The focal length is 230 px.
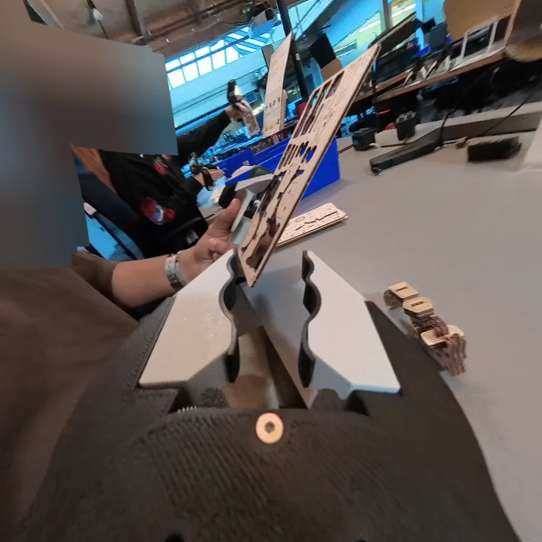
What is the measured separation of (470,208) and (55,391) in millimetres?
493

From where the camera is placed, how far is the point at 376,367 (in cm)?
6.7

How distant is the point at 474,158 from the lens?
15.67 inches

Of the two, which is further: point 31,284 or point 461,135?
point 461,135

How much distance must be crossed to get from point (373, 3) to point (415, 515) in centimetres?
790.2

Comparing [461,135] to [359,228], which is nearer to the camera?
[359,228]

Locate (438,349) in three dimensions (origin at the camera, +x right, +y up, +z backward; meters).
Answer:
(0.118, -0.055, -0.159)

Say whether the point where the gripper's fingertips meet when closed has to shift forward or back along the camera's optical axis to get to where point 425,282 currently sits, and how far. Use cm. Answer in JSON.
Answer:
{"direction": "forward", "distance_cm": 8.6}

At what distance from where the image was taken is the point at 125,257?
3.369 meters

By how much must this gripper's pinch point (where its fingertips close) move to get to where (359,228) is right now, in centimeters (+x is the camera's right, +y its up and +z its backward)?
(14.6, 5.6, -22.3)

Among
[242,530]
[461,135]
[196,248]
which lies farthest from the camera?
[461,135]

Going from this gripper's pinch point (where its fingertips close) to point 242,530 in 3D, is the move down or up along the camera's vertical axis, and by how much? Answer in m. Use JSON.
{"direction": "down", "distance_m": 0.057}

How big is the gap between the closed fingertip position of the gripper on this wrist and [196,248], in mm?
234

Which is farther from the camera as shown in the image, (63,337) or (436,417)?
(63,337)

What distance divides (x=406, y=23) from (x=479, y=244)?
225.6 centimetres

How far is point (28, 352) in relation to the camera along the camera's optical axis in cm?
18.8

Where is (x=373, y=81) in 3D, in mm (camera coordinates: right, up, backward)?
(837, 1549, -1855)

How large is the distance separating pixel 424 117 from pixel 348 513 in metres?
2.710

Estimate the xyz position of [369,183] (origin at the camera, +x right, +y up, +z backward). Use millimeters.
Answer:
(223, 198, -514)

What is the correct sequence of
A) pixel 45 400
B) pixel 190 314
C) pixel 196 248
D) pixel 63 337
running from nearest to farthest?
1. pixel 190 314
2. pixel 45 400
3. pixel 63 337
4. pixel 196 248

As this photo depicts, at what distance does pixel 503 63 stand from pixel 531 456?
80.70 inches

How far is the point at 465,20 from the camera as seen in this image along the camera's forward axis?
1.344 metres

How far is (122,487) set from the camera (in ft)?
0.137

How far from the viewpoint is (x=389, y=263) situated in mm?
282

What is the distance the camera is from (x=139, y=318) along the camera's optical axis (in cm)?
41.2

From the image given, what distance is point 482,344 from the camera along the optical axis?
17.2 cm

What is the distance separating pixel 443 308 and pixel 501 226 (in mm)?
145
